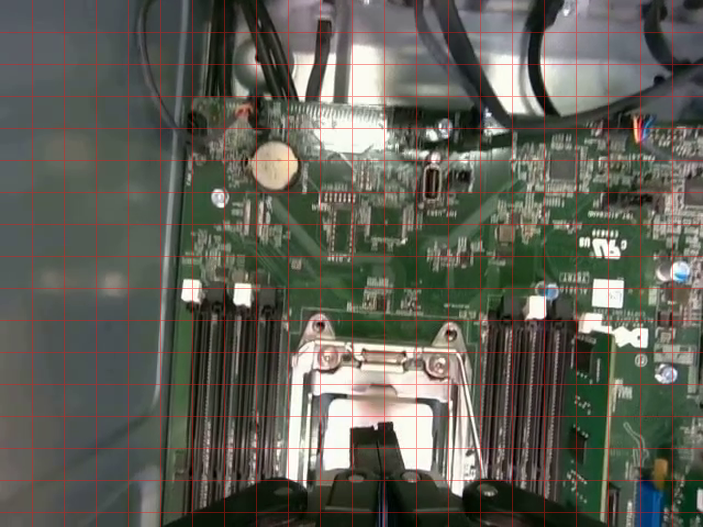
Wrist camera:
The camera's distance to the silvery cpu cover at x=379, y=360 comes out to 0.18 m.
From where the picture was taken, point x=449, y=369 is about 0.18 m away.
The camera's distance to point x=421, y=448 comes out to 0.18 m.
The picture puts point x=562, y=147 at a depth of 0.19 m.
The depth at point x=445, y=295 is 0.19 m.
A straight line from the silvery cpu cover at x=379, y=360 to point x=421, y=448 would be 0.04 m long.
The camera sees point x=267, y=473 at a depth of 0.18 m.
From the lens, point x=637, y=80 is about 0.20 m away.
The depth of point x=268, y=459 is 0.18 m.
